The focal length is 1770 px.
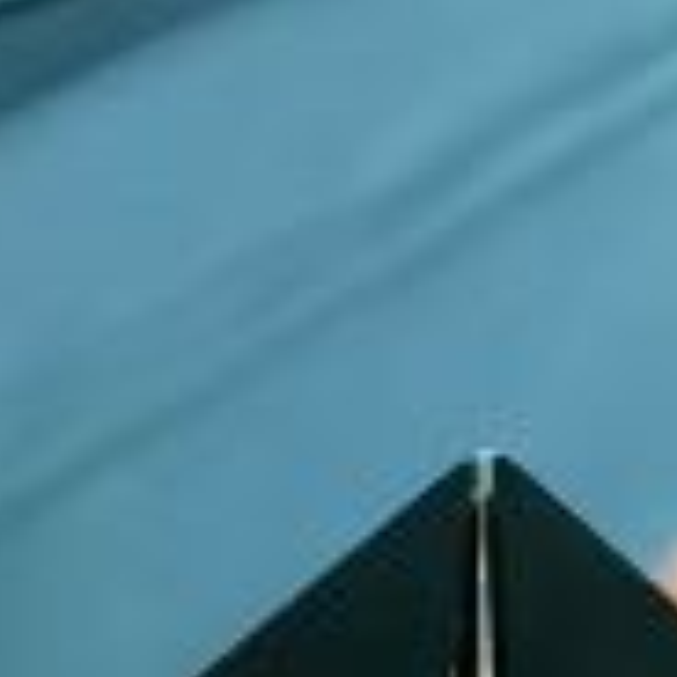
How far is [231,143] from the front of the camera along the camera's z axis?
0.279m

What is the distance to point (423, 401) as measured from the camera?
299 millimetres

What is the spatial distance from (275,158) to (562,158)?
0.055 metres

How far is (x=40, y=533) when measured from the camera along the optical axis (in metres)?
0.273

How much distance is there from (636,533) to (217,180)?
10.4cm

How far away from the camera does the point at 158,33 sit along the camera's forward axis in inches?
10.65

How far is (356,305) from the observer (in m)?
0.292

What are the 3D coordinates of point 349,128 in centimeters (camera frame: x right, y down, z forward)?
(0.2, -3.4, 28.9)

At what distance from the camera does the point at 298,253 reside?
11.31 inches

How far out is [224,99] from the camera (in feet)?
0.910

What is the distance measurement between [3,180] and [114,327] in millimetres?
29

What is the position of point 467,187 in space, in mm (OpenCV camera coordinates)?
(22, -26, 299)

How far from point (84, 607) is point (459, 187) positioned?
92 mm

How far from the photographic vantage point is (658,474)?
32.3 cm

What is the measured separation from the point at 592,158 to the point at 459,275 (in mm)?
34

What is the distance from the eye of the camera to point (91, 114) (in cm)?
26.8

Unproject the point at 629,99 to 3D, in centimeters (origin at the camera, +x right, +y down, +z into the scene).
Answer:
(5.2, -4.3, 31.2)
